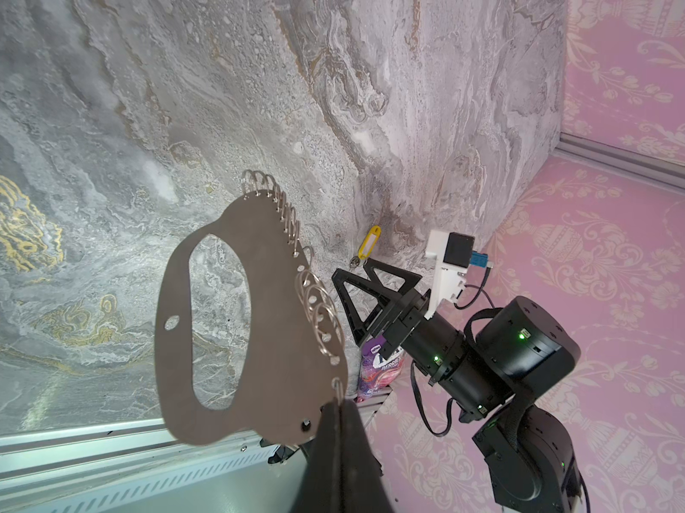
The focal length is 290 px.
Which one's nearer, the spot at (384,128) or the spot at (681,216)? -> Looks like the spot at (384,128).
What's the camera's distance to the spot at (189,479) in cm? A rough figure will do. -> Depth: 41 centimetres.
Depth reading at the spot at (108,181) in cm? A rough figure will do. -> Maybe 19 centimetres.
